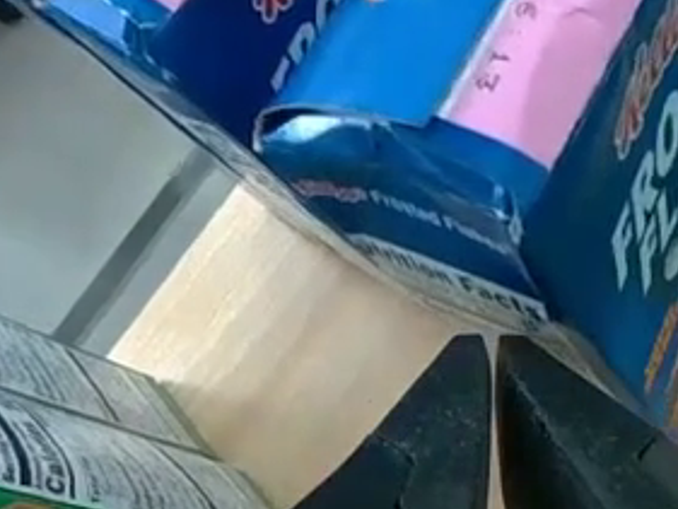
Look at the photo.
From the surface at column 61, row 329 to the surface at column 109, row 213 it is 26 cm.
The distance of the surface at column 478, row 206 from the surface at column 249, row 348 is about 17 cm.
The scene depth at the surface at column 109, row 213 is 172 cm.
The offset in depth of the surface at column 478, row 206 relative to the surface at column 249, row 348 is -16 cm.
